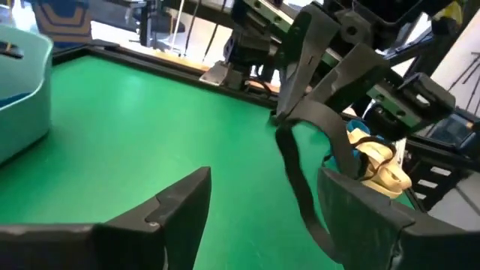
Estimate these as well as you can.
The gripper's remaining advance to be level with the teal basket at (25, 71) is 22.3 centimetres.
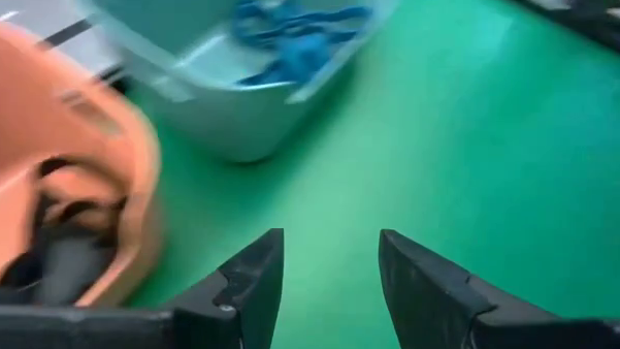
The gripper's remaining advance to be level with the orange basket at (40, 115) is 15.4 centimetres.
